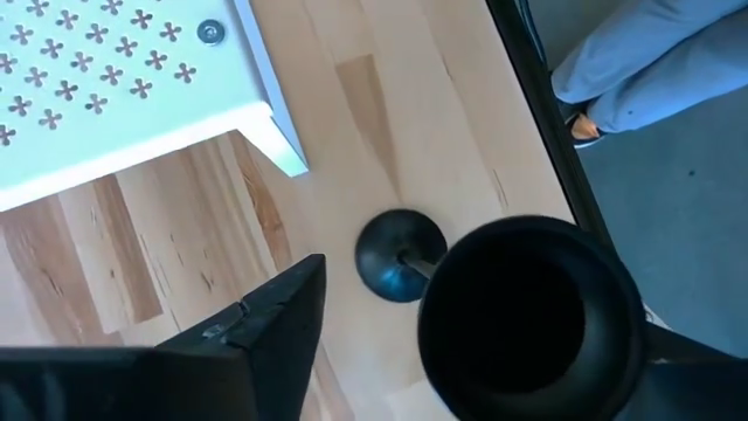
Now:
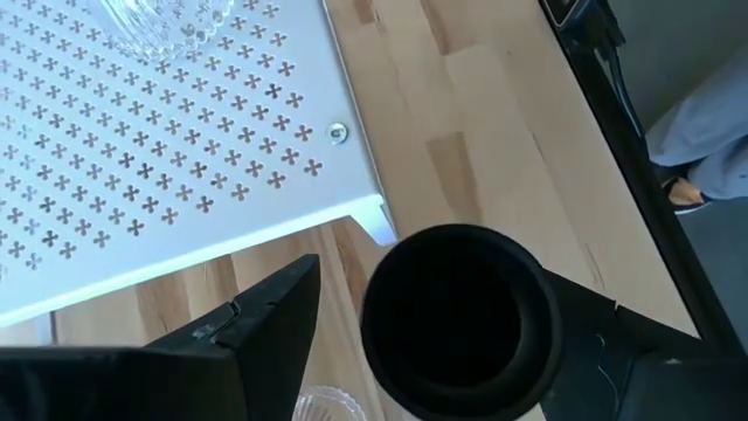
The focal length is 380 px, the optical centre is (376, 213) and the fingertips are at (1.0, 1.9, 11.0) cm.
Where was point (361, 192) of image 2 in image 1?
[244, 100]
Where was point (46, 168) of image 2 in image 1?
out of view
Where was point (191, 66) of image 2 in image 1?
out of view
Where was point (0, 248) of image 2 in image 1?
out of view
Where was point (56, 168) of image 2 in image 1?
out of view
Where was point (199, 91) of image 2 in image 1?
out of view
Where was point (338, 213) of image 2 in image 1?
[224, 127]
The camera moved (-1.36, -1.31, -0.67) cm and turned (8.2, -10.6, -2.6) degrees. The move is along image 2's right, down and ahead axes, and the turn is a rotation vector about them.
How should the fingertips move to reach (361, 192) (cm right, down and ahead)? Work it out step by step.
Match in image 1: (244, 100)
Lens distortion: small
With the camera's turn undone = (244, 100) rotated by (-8.2, 10.6, 2.6) degrees = (325, 157)
Shift in x = 325 - 361 = -36 px
Pixels from centre = 325 - 376 = -51 px
Depth = (focal length * move right - pixels from centre * move ahead) / shift = (380 * (-1.36) - (-51) * (-0.67)) / (-36) = (-516.8 - 34.17) / (-36) = -550.97 / (-36) = 15.3 cm
Right of the camera = (x - centre x) * depth / focal length = (361 - 376) * 15.3 / 380 = -0.6 cm
Down from the camera = (y - centre y) * depth / focal length = (192 - 213) * 15.3 / 380 = -0.8 cm
Offset = (right, down, depth) - fingertips = (-0.6, -0.8, 15.3) - (1.0, 1.9, 11.0) = (-1.6, -2.7, 4.3) cm
Between the fingers? no
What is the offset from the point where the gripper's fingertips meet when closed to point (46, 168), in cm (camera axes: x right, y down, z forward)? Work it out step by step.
Match in image 1: out of view, so can't triangulate
Estimated depth ≈ 17.3 cm
Right of the camera ≈ -15.3 cm
Down from the camera ≈ -2.1 cm
Offset = (right, down, depth) - fingertips = (-15.3, -2.1, 17.3) - (1.0, 1.9, 11.0) = (-16.3, -4.0, 6.3) cm
Between the fingers? no
